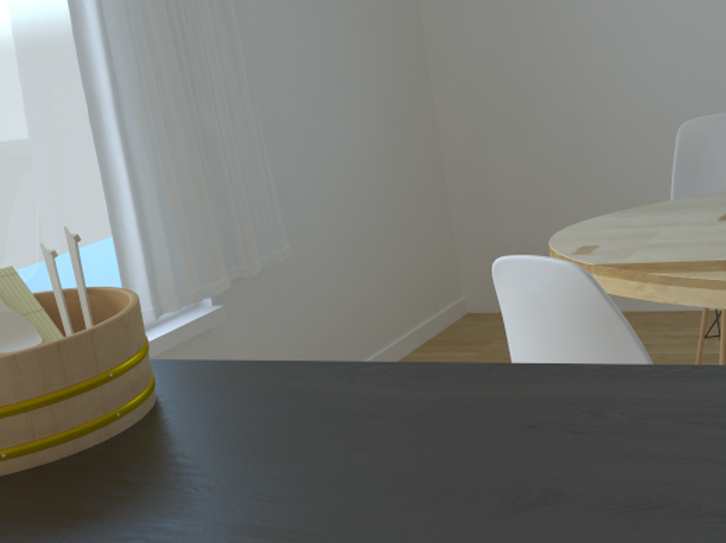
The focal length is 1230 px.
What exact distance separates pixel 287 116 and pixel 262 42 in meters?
0.29

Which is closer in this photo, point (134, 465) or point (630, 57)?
point (134, 465)

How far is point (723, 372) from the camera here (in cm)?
142

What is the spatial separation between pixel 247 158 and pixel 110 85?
667 millimetres

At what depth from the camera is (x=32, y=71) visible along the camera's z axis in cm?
352

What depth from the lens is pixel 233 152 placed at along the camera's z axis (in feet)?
13.0

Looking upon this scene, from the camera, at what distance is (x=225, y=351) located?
4105mm

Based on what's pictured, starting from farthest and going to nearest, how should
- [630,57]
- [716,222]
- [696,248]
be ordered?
[630,57] → [716,222] → [696,248]

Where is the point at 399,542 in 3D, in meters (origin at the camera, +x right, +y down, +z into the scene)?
(0.03, 0.24, 1.14)

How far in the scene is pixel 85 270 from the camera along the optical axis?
3701 millimetres

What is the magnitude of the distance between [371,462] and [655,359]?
3.33 metres

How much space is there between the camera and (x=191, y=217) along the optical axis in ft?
12.4

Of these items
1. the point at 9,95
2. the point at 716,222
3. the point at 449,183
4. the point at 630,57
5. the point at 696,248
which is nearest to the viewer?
the point at 696,248

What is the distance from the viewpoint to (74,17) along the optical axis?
3502 mm

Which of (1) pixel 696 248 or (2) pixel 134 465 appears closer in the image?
(2) pixel 134 465

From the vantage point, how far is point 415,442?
1374mm

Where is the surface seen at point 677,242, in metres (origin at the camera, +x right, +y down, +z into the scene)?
(0.78, -0.07, 3.04)

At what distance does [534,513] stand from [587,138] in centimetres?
404

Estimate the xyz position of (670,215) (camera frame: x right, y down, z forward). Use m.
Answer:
(0.85, -0.15, 3.37)

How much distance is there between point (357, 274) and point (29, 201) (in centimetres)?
159

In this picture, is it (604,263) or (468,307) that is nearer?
(604,263)

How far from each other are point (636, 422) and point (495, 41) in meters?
3.99

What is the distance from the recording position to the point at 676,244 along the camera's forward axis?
9.94 feet
